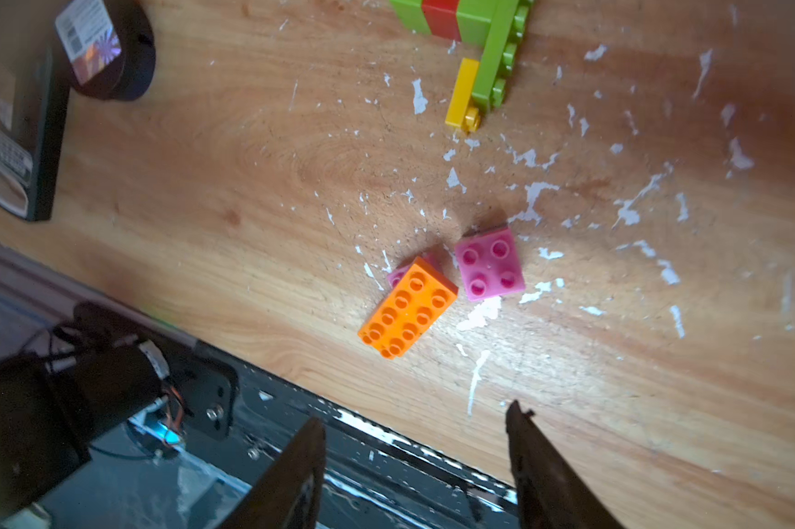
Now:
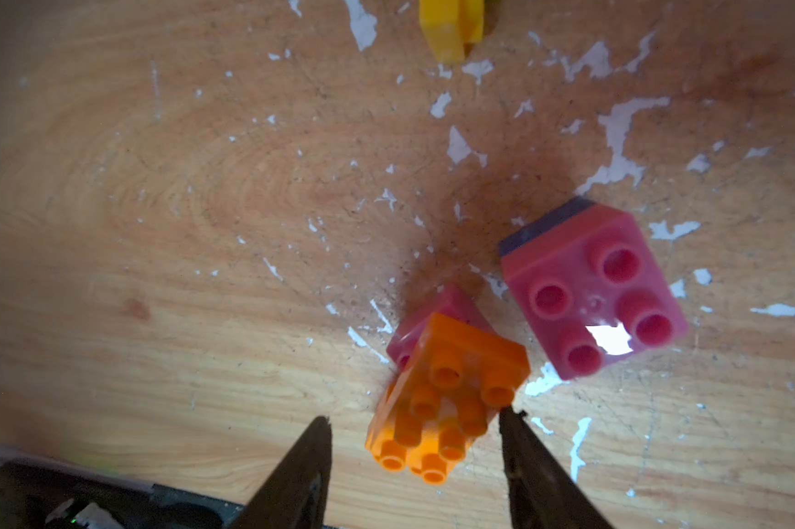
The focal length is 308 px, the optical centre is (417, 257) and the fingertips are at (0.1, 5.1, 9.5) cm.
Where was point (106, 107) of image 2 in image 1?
[259, 93]
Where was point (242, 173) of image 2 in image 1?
[329, 156]
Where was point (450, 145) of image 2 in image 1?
[449, 177]
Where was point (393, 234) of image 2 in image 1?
[406, 215]
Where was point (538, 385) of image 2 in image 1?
[465, 324]
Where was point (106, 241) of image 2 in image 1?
[228, 170]
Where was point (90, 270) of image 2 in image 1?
[210, 184]
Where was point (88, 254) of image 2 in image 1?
[213, 174]
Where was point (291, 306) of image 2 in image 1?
[334, 241]
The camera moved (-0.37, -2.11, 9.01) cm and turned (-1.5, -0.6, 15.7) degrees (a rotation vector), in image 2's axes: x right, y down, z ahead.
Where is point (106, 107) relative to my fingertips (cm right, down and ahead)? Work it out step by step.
Match in image 1: (259, 93)
Lens distortion: small
Without the rotation = (259, 93) rotated by (1.5, 0.6, -15.7) degrees = (221, 133)
Disparity in x = 221 - 106 = 115 px
Pixels from centre = 221 - 417 = -196 px
Depth = (focal length · move right - pixels from centre · move ahead) / disparity = (308 · (-0.37) - (-196) · 9.01) / 115 = (-113.96 - (-1765.96)) / 115 = 1652 / 115 = 14.4 cm
Right of the camera ≈ -14.6 cm
Down from the camera ≈ -6.6 cm
From the fingertips = (right, down, depth) - fingertips = (-14.6, -6.6, 14.4) - (0.1, 5.1, 9.5) = (-14.7, -11.7, 4.9) cm
Between the fingers? no
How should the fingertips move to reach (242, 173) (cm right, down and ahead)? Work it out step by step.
Match in image 1: (329, 156)
Lens distortion: small
Without the rotation = (329, 156) rotated by (1.5, 0.6, -15.7) degrees = (307, 175)
Disparity in x = 307 - 242 = 65 px
Pixels from centre = 307 - 417 = -110 px
Depth = (focal length · move right - pixels from centre · move ahead) / disparity = (308 · (-0.37) - (-110) · 9.01) / 65 = (-113.96 - (-991.1)) / 65 = 877.14 / 65 = 13.5 cm
Right of the camera ≈ -7.7 cm
Down from the camera ≈ -3.4 cm
From the fingertips = (right, down, depth) - fingertips = (-7.7, -3.4, 13.5) - (0.1, 5.1, 9.5) = (-7.8, -8.5, 4.0) cm
Between the fingers? no
